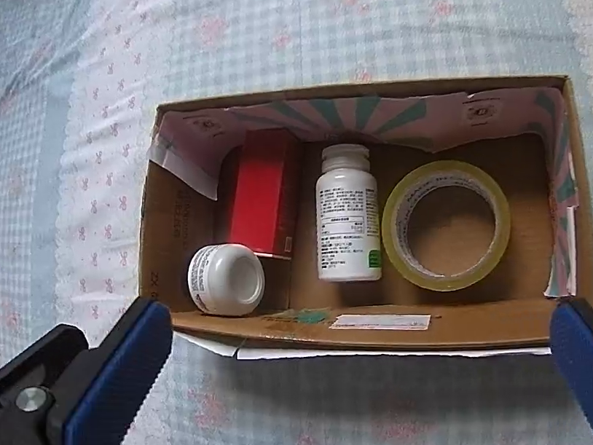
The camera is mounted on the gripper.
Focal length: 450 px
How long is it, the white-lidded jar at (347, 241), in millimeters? Probably 107 mm.
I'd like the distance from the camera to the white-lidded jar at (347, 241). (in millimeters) 330 mm, roughly.
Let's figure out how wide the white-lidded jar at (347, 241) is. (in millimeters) roughly 48 mm
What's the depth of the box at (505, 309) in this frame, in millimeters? 302 mm.
